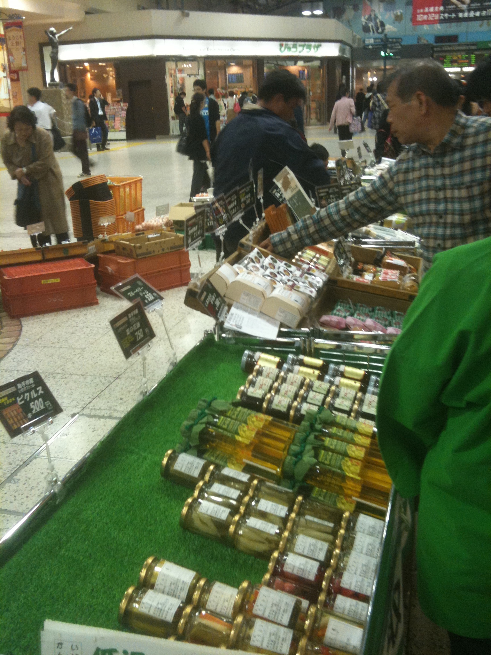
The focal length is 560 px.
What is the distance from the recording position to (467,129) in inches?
82.0

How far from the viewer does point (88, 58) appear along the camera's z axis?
852 inches

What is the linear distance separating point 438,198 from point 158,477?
57.9 inches

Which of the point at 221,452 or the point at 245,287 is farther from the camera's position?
the point at 245,287

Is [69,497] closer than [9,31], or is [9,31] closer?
[69,497]

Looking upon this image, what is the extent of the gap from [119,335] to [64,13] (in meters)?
20.1

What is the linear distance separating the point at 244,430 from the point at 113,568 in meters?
0.58

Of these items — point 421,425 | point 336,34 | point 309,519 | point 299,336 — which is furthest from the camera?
point 336,34

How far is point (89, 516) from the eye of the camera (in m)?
1.82

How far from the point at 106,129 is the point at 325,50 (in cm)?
1279

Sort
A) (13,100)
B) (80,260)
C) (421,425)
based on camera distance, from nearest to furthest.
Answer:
1. (421,425)
2. (80,260)
3. (13,100)

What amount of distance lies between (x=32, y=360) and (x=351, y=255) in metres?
2.34

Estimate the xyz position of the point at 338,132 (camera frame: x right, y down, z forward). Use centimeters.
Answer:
(237, -497, 1437)

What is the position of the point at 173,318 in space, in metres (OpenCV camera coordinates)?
(-0.61, -0.08, 4.73)

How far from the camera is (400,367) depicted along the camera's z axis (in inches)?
41.6

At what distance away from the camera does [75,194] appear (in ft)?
19.0

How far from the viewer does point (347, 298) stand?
3162 mm

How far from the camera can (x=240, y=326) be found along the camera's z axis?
255 centimetres

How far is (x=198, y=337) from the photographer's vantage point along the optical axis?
4.30m

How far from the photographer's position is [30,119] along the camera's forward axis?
5.40m

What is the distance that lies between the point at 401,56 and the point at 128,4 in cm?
1356

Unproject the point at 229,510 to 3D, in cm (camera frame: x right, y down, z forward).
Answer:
(-5, 55, 167)

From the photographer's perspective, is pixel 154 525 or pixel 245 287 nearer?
pixel 154 525
